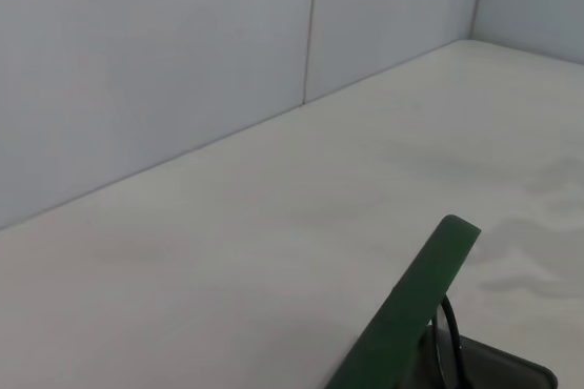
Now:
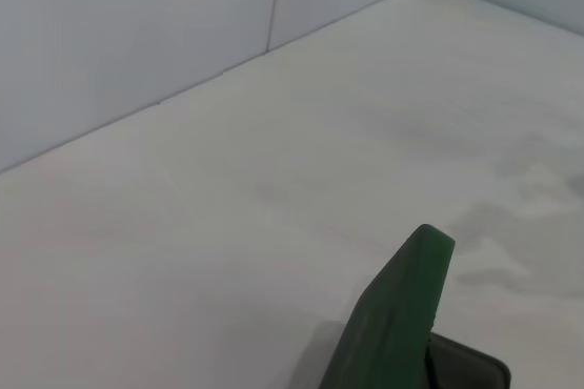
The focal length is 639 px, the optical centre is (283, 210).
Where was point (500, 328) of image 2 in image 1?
[544, 338]
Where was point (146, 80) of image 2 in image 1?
[184, 127]
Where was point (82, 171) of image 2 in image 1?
[122, 208]
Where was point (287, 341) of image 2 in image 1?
[316, 350]
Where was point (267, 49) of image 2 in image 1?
[304, 101]
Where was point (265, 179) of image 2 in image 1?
[298, 209]
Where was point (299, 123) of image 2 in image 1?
[333, 161]
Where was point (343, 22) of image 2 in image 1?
[379, 76]
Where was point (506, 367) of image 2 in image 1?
[552, 373]
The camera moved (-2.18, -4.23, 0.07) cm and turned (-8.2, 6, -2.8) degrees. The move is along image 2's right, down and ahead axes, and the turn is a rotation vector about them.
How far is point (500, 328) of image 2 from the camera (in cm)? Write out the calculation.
Match in image 1: (544, 338)
Lens distortion: small
Corrected for the turn = (544, 338) rotated by (8.2, -6, 2.8) degrees = (461, 252)
Parallax in y = 252 - 328 = -76 px
Pixels from centre = 252 - 210 = 42 px
Depth = (focal length * move down - pixels from centre * move ahead) / parallax = (639 * (-4.23) - 42 * 0.07) / (-76) = (-2702.97 - 2.94) / (-76) = -2705.91 / (-76) = 35.6 cm
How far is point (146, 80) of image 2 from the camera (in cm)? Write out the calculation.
Match in image 1: (184, 127)
Lens distortion: small
Corrected for the turn = (184, 127) rotated by (8.2, -6, 2.8) degrees = (117, 22)
Parallax in y = 22 - 80 = -58 px
Pixels from centre = 22 - 210 = -188 px
Depth = (focal length * move down - pixels from centre * move ahead) / parallax = (639 * (-4.23) - (-188) * 0.07) / (-58) = (-2702.97 - (-13.16)) / (-58) = -2689.81 / (-58) = 46.4 cm
